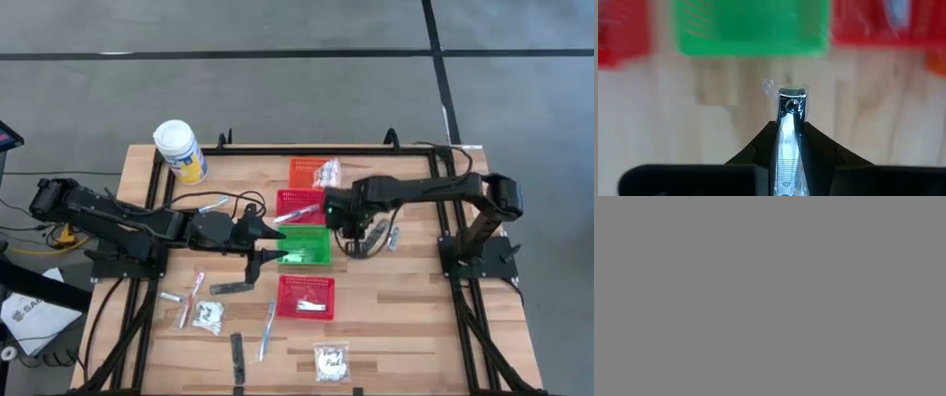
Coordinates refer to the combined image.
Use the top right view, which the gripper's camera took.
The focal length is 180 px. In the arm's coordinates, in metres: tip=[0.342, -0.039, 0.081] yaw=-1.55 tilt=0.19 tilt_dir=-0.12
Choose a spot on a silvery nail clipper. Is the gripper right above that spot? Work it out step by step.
Silvery nail clipper: pixel (789, 136)
Going straight down, the gripper lands at: (788, 128)
Error right in the image ~ -0.001 m
Error up in the image ~ 0.000 m
Image right, in the arm's axes = (cos(yaw), sin(yaw)) = (cos(-1.55), sin(-1.55)) = (0.021, -1.000)
Image up, in the arm's axes = (-sin(yaw), cos(yaw)) = (1.000, 0.021)
Move = error right * image right + error up * image up = -0.001 * (0.021, -1.000) + 0.000 * (1.000, 0.021) = (0.000, 0.001) m
Target = tip + move = (0.342, -0.039) + (0.000, 0.001) = (0.342, -0.038) m
Length of the move = sqrt(0.000**2 + 0.001**2) = 0.001 m
Lined up (within 0.02 m)? 0.001 < 0.02, so yes
